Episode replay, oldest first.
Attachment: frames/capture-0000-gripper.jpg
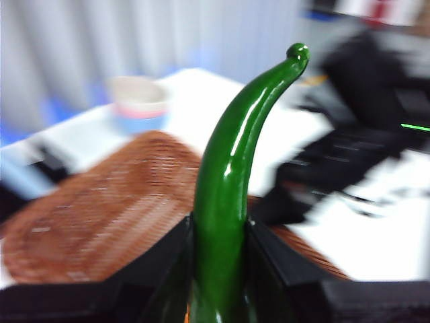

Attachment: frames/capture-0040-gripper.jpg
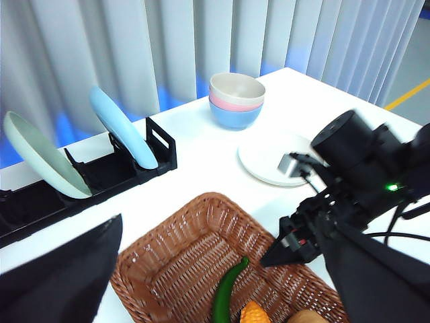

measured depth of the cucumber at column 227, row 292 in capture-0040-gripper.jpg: 45.0 cm
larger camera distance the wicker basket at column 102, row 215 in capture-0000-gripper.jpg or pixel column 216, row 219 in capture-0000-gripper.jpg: the wicker basket at column 102, row 215 in capture-0000-gripper.jpg
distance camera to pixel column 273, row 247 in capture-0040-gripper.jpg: 40.6 cm
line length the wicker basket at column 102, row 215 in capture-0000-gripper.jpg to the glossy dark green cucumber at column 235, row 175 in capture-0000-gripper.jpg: 34.0 cm
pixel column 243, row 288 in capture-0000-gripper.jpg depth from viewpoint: 11.0 cm
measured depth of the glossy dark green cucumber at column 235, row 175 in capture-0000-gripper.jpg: 11.5 cm
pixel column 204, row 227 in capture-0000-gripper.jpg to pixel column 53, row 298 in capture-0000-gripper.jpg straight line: 6.3 cm
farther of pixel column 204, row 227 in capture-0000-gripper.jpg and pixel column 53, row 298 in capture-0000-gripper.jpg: pixel column 204, row 227 in capture-0000-gripper.jpg
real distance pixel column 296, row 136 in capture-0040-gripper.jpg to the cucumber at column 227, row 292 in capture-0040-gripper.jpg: 48.0 cm
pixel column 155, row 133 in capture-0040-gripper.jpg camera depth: 77.9 cm
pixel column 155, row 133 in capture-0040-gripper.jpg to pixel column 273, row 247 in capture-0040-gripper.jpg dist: 48.0 cm
